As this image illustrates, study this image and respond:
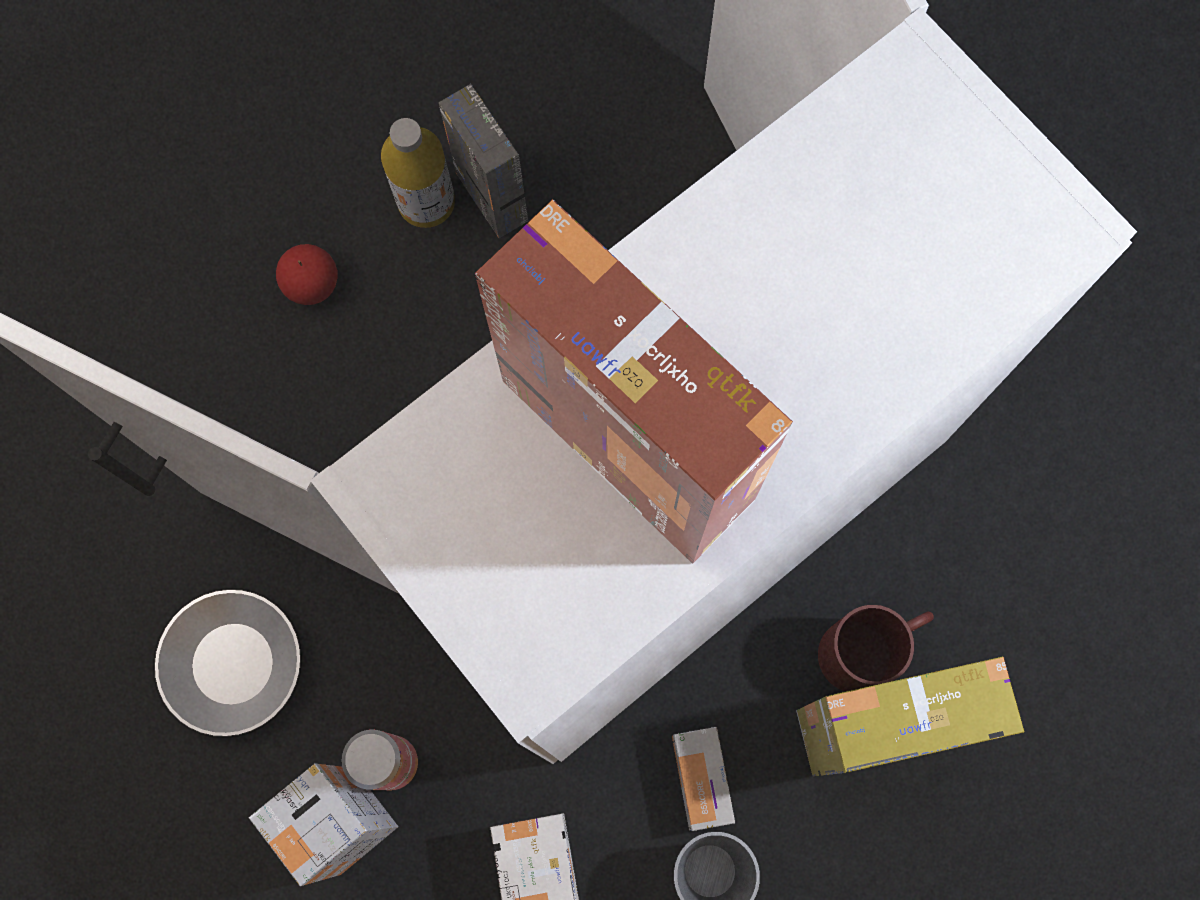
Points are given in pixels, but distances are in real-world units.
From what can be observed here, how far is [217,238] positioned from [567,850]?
0.742 m

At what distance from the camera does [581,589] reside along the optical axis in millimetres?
933

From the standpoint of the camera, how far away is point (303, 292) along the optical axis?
152.6 centimetres

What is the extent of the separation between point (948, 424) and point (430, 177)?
569 mm

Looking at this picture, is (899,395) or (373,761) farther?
(373,761)

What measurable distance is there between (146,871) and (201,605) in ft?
0.857

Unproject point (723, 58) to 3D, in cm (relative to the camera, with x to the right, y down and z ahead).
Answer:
(12.5, -39.8, 150.5)

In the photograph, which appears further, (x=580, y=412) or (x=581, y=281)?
(x=580, y=412)

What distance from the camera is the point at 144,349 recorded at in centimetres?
156.3

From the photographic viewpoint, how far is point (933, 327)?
97.1 cm

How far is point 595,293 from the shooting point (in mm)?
761

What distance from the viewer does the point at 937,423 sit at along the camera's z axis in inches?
45.22

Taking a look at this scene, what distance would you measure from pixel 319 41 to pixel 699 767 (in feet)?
2.915

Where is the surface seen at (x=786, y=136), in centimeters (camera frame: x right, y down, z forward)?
(12.6, -21.2, 100.3)

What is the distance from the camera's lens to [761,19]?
1.337 meters

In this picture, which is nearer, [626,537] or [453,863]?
[626,537]

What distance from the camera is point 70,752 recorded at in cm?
146.8
